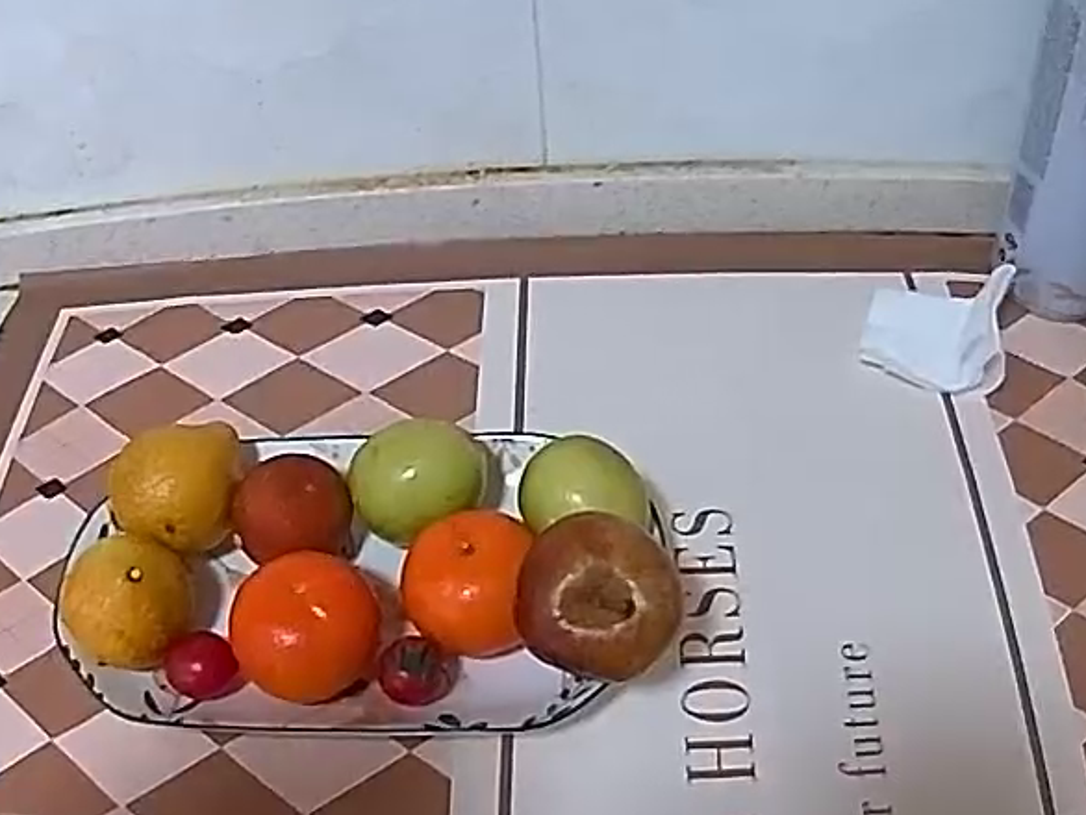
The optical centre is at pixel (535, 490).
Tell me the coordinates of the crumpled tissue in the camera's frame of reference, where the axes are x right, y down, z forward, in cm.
22.2, -9.1, 59.9
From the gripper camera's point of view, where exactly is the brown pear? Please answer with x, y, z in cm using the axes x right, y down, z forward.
2.5, 3.3, 42.7
